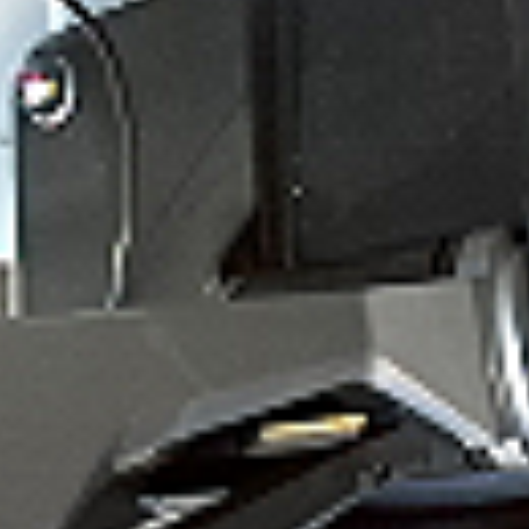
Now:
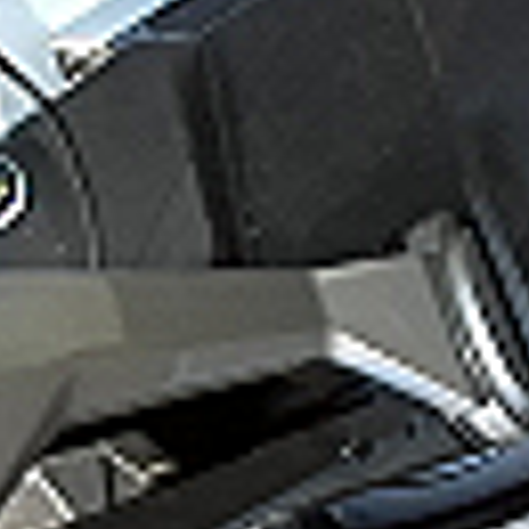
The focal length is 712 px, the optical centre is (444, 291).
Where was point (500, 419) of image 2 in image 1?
[516, 453]
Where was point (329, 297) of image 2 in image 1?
[376, 318]
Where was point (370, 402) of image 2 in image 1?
[398, 426]
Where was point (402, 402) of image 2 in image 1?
[427, 429]
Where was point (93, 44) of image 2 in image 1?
out of view
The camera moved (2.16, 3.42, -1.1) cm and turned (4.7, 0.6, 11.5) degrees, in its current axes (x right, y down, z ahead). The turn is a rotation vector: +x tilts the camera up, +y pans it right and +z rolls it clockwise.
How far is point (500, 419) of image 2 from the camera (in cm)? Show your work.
Match in image 1: (516, 453)
Lens distortion: small
Corrected for the turn = (516, 453) rotated by (-4.7, -0.6, -11.5) degrees = (547, 498)
Shift in y = 498 - 419 = 79 px
Pixels from centre = 498 - 291 = 207 px
Depth = (focal length * move down - pixels from centre * move ahead) / shift = (712 * 3.42 - 207 * (-1.1)) / 79 = (2435.04 - (-227.7)) / 79 = 2662.74 / 79 = 33.7 cm
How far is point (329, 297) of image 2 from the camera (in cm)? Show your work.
Match in image 1: (376, 318)
Lens distortion: small
Corrected for the turn = (376, 318) rotated by (-4.7, -0.6, -11.5) degrees = (381, 390)
Shift in y = 390 - 297 = 93 px
Pixels from centre = 390 - 291 = 99 px
Depth = (focal length * move down - pixels from centre * move ahead) / shift = (712 * 3.42 - 99 * (-1.1)) / 93 = (2435.04 - (-108.9)) / 93 = 2543.94 / 93 = 27.4 cm
